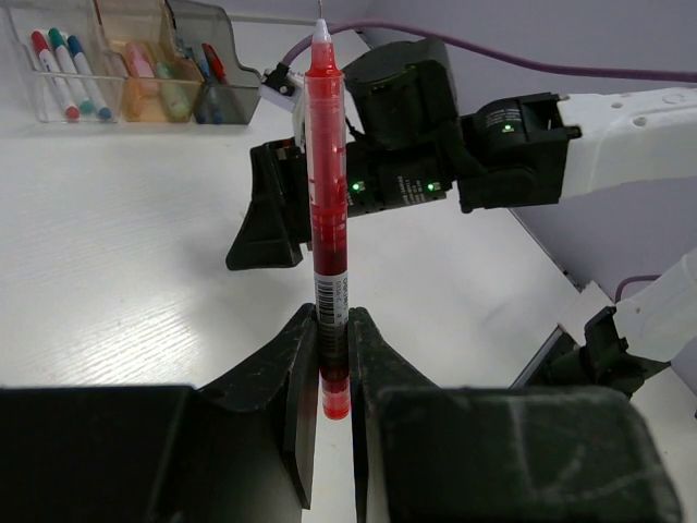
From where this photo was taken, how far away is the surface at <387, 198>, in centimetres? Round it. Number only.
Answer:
33
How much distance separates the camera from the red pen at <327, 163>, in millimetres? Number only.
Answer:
101
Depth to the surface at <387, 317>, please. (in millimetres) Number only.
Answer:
506
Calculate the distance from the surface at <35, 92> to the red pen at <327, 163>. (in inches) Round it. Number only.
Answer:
18
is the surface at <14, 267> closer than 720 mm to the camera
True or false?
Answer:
True
